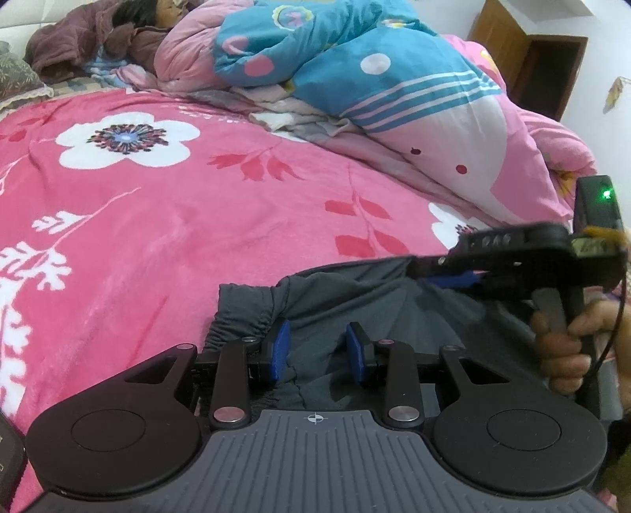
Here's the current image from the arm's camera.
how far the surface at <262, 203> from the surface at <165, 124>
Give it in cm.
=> Around 27.4 cm, point to point.
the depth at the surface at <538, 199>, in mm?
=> 440 mm, roughly.
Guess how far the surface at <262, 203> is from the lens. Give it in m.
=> 0.303 m or so.
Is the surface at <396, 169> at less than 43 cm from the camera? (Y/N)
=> N
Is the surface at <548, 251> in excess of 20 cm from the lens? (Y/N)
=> N
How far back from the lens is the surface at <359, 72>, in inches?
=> About 18.7 in.
